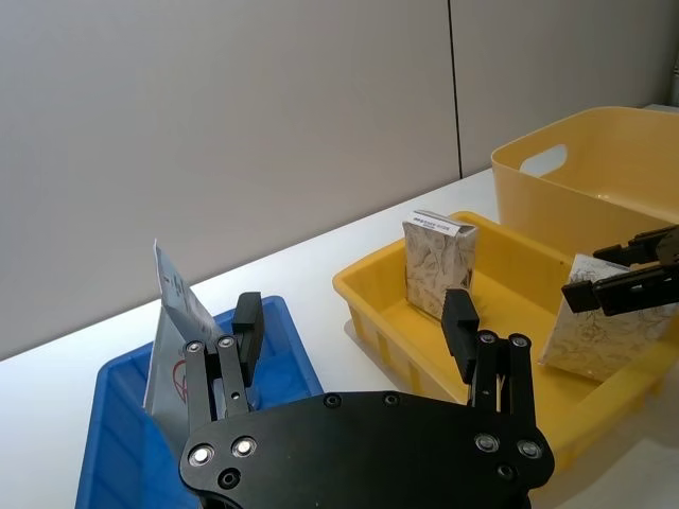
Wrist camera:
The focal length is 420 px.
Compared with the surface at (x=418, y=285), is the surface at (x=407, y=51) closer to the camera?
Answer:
no
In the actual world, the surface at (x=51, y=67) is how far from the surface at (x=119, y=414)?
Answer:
341 mm
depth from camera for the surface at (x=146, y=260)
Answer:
548 mm
